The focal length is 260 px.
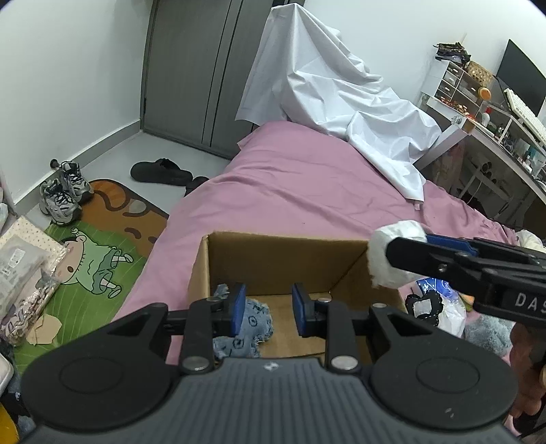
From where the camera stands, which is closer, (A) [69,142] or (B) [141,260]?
(B) [141,260]

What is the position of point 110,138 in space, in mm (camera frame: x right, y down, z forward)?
(-878, -488, 1132)

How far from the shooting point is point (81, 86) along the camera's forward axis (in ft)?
2.56

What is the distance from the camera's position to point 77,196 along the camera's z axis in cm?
79.1

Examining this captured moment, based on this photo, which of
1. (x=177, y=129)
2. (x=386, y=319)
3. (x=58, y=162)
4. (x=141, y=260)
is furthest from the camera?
(x=177, y=129)

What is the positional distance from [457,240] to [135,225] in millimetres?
966

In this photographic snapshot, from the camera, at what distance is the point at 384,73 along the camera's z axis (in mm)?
880

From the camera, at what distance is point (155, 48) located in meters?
1.04

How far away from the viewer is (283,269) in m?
0.24

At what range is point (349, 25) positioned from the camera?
0.79 metres

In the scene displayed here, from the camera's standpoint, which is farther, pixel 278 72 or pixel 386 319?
pixel 278 72

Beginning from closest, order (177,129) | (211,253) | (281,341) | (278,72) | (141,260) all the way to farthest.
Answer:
(211,253), (281,341), (278,72), (141,260), (177,129)

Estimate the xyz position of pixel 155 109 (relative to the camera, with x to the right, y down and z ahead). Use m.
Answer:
(-0.683, -0.706, 1.286)

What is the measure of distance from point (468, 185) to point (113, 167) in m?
1.69

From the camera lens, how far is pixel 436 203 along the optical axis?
0.55m

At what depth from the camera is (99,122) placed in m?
1.02

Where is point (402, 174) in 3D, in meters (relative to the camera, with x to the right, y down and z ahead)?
(0.342, -0.140, 0.587)

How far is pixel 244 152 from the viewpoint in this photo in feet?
1.61

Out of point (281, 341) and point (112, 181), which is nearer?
point (281, 341)

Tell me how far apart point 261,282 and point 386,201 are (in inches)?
14.17

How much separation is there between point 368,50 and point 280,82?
546 mm

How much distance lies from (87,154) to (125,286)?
79.0 cm

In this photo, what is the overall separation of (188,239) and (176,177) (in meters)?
0.87
